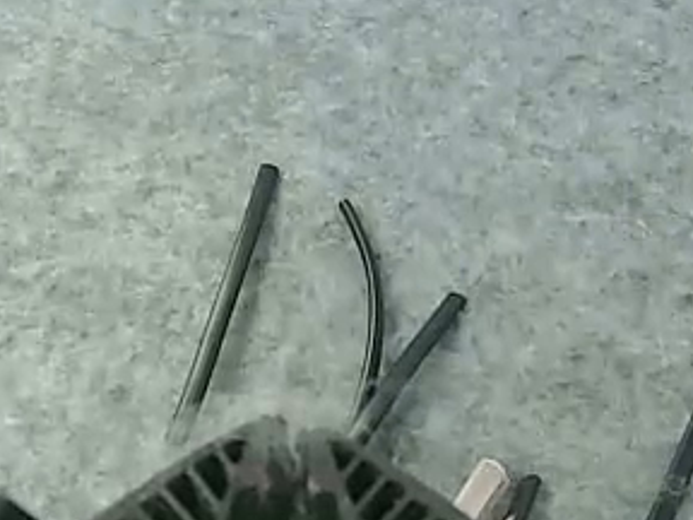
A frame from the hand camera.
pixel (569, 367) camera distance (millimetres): 258
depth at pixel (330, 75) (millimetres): 317
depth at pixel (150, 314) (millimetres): 286
